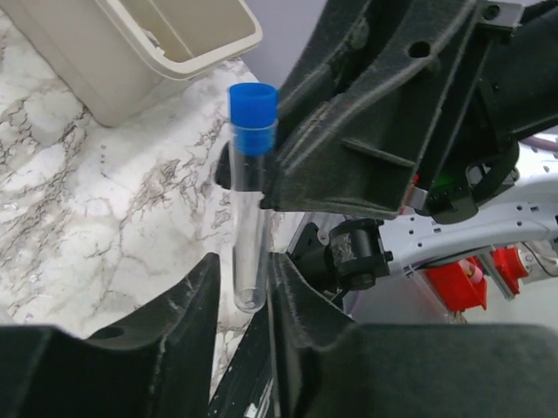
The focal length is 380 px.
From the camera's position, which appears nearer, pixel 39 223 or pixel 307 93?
pixel 307 93

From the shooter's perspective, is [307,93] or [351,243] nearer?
[307,93]

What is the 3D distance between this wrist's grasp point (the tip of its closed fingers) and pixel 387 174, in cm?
6.8

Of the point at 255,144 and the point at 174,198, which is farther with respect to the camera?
the point at 174,198

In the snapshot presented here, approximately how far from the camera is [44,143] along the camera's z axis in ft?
1.21

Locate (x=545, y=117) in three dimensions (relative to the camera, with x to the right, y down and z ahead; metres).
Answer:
(0.149, -0.051, 0.216)

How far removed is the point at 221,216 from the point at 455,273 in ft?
2.11

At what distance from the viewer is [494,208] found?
43.7 centimetres

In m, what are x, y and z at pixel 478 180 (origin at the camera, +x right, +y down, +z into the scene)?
(0.148, -0.021, 0.286)

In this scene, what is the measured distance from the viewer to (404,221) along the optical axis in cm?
47.7

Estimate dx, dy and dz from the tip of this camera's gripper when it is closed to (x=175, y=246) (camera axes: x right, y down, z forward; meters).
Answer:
(-0.108, 0.024, 0.290)

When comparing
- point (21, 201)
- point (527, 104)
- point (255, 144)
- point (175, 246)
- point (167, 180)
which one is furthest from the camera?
point (167, 180)

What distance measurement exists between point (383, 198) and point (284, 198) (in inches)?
2.66

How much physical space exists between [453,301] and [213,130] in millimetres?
729

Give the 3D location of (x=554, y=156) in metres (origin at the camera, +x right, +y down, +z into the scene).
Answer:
(0.236, -0.045, 0.331)

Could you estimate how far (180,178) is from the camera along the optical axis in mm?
481

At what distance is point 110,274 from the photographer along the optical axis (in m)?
0.37

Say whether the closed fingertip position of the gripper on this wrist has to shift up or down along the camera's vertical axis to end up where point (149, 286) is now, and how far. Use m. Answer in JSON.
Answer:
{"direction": "down", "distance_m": 0.061}

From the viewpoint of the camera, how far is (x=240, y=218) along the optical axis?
0.12 metres

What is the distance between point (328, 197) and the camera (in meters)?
0.13

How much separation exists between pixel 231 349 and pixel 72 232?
21.9 centimetres

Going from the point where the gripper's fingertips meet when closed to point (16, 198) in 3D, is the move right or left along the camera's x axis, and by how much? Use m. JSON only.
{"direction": "left", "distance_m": 0.226}

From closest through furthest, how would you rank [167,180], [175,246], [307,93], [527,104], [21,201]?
[307,93], [527,104], [21,201], [175,246], [167,180]

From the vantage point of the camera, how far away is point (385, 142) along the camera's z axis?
0.16 metres

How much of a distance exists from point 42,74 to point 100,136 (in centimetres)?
8.6

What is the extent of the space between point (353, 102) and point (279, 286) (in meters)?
0.06

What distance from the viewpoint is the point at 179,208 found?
46.2cm
